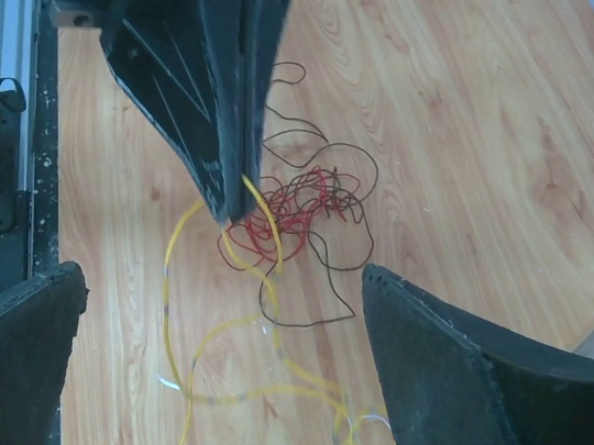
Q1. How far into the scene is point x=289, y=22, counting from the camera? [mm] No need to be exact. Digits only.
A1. 635

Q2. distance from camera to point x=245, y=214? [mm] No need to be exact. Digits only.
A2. 172

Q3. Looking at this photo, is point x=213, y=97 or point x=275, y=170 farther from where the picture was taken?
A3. point x=275, y=170

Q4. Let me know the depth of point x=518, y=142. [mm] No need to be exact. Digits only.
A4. 571

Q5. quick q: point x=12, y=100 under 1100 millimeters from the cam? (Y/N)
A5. Y

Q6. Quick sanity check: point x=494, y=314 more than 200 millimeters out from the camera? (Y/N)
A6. Y

